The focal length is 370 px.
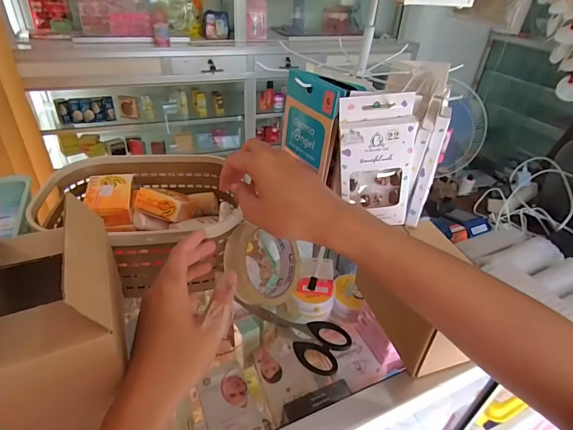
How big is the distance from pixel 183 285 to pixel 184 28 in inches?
68.62

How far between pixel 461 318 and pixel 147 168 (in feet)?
1.307

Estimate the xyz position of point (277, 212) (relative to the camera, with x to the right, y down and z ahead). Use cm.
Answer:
(-0.7, -0.2, 29.0)

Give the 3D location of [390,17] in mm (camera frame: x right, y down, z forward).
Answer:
(559, -1059, 1954)

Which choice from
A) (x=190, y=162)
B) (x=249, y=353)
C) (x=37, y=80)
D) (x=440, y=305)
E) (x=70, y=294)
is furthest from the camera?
(x=37, y=80)

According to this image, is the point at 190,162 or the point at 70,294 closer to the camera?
the point at 70,294

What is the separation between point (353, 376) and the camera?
1.801ft

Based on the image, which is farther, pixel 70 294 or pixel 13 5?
pixel 13 5

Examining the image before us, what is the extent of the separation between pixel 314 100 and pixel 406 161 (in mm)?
106

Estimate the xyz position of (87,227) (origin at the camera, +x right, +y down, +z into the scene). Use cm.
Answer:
(-15.7, 1.0, 28.8)

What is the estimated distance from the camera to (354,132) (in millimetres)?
334

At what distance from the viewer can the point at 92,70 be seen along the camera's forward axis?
1533 mm

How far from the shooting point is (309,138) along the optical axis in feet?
1.216

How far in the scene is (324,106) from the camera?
0.339 m

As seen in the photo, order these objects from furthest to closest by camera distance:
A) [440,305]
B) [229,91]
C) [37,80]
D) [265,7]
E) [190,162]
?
[229,91]
[265,7]
[37,80]
[190,162]
[440,305]

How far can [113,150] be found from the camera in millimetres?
1701

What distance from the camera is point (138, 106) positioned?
1.625 m

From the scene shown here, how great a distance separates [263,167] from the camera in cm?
29.6

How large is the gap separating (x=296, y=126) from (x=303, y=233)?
145mm

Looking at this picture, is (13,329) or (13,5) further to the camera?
(13,5)

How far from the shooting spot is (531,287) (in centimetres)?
58.8

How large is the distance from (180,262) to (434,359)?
237 millimetres

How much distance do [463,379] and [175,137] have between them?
2.693 metres
